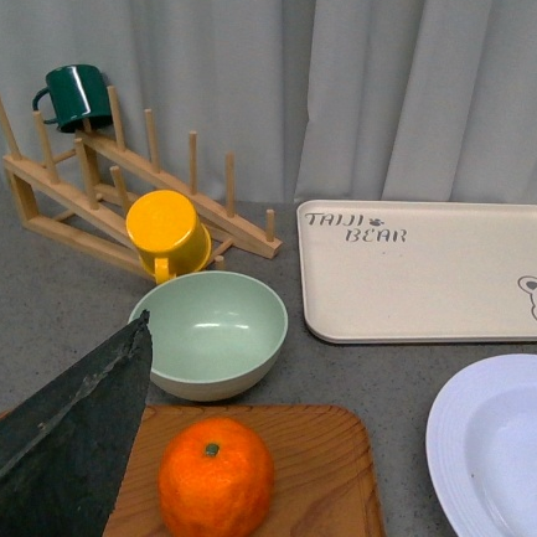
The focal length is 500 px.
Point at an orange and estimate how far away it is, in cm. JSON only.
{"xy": [216, 474], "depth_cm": 29.2}
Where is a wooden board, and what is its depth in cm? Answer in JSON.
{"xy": [318, 443], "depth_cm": 38.8}
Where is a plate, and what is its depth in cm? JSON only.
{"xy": [511, 474], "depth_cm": 38.2}
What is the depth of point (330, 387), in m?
0.45
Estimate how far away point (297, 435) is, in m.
0.39
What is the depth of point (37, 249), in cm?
60.6
